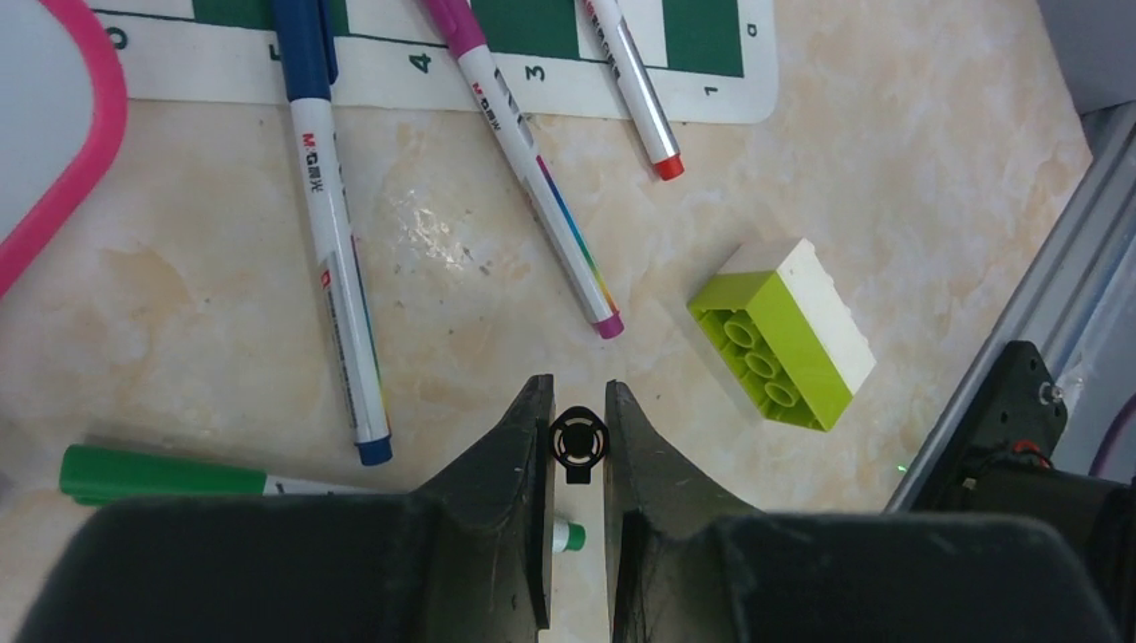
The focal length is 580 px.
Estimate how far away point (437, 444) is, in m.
0.179
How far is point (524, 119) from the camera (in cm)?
17.9
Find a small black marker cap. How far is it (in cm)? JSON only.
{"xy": [579, 437], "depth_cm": 12.0}
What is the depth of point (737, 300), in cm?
20.1
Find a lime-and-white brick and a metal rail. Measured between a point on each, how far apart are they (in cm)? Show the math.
Lime-and-white brick: pixel (781, 336), depth ≈ 20.3 cm
Metal rail: pixel (1058, 268), depth ≈ 35.6 cm
Offset in the image plane ≈ 23.1 cm
Depth offset = 35.6 − 20.3 = 15.3 cm
Straight-line distance = √(offset in the image plane² + depth offset²) = √(23.1² + 15.3²) = 27.7 cm
